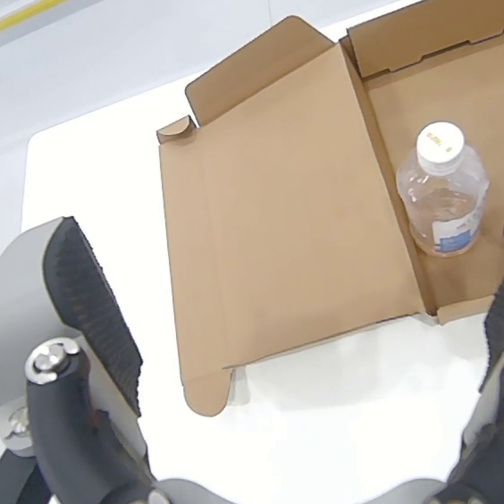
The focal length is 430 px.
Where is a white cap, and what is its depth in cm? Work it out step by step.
Location: (441, 145)
Edge pixels: (440, 121), (440, 175)
Apparent span = 175 - 121 = 54 px
True span ≈ 3.5 cm
Distance = focal length × true span / apparent span = 430 × 3.5 / 54 = 27.9 cm
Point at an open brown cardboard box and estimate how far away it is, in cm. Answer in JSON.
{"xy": [255, 190], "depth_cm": 48.0}
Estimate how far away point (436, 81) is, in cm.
49.2
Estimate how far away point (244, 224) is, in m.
0.475
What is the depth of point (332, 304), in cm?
40.2
